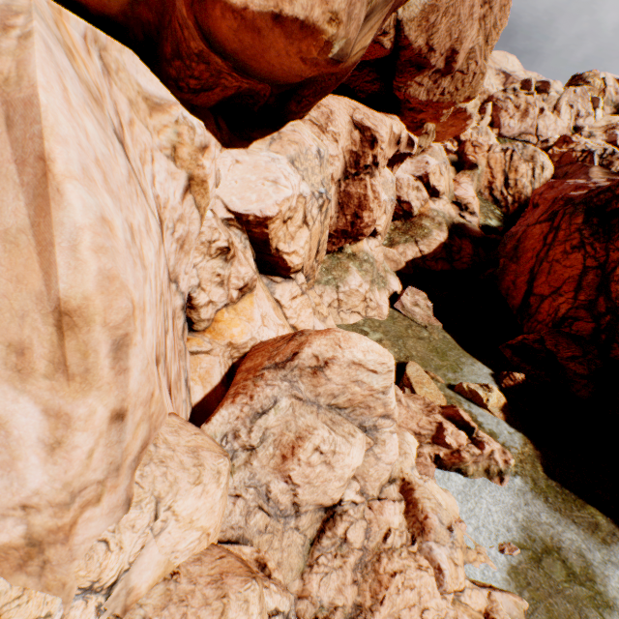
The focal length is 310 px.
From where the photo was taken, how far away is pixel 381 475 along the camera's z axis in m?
8.95

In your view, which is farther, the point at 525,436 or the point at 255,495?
the point at 525,436

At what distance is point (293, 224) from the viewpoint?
11156 millimetres

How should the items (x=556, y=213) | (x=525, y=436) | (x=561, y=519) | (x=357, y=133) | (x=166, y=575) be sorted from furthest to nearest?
(x=556, y=213)
(x=357, y=133)
(x=525, y=436)
(x=561, y=519)
(x=166, y=575)

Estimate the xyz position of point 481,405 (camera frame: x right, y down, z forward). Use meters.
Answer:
(8.71, 4.88, 15.70)

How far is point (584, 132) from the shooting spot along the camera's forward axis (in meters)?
52.0

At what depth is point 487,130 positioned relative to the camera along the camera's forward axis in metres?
46.5

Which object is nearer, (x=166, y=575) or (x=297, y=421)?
(x=166, y=575)

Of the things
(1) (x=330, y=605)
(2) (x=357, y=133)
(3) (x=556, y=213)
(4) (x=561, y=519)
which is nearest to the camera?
(1) (x=330, y=605)

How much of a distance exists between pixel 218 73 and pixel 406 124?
25069 mm

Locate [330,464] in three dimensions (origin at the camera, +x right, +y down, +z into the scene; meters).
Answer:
(0.50, 3.71, 7.39)

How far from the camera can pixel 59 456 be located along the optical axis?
7.98ft

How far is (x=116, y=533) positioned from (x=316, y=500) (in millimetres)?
5683

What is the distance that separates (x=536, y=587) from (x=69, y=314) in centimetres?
1417

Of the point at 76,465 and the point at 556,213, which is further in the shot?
the point at 556,213

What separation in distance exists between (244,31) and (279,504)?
1100cm

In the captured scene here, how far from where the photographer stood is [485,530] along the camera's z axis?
10922mm

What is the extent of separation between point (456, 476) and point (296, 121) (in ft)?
52.8

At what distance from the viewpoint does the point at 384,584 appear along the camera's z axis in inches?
296

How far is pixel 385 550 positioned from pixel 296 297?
28.1ft

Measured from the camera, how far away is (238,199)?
9703 mm

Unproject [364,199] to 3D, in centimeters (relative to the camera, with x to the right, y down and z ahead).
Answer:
(309, -621, 1750)

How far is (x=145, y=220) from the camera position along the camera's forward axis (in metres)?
4.32
